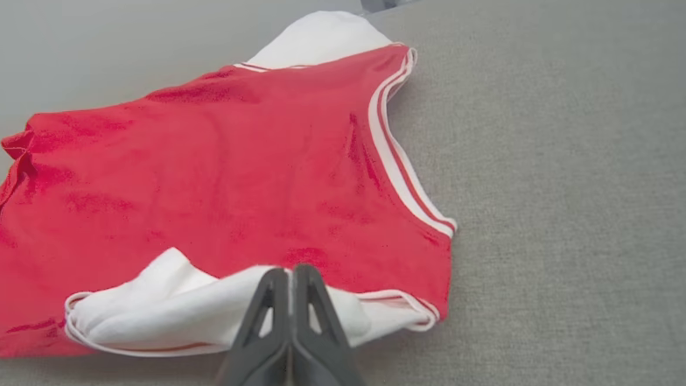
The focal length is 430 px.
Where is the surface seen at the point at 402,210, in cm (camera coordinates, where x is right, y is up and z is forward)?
(3.3, -1.0, 25.0)

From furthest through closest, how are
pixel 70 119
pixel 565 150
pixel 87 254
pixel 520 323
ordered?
1. pixel 70 119
2. pixel 87 254
3. pixel 565 150
4. pixel 520 323

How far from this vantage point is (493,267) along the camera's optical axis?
8.80 inches

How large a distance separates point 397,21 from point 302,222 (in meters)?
0.249

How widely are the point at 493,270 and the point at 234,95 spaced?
0.266 metres

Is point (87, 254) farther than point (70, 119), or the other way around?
point (70, 119)

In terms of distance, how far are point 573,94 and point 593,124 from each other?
0.031 metres

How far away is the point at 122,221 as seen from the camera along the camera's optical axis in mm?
310

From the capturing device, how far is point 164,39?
2.521 ft

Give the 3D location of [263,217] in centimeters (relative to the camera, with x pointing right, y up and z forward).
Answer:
(-5.2, -1.6, 27.7)

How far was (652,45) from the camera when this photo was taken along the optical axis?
30.8 cm

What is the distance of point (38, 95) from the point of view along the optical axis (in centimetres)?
84.8

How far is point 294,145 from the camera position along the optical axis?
1.040 ft

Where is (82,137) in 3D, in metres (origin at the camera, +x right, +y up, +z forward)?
(-0.260, 0.057, 0.408)

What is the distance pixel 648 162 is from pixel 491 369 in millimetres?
142

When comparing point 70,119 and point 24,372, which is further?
point 70,119

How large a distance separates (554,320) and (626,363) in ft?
0.101

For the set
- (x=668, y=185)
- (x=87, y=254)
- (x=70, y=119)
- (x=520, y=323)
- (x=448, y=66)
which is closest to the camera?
(x=520, y=323)

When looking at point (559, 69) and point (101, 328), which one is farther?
point (559, 69)

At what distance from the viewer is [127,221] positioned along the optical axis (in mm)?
309

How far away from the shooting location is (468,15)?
396 mm

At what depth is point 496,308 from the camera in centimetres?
21.0

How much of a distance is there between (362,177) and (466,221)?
67mm
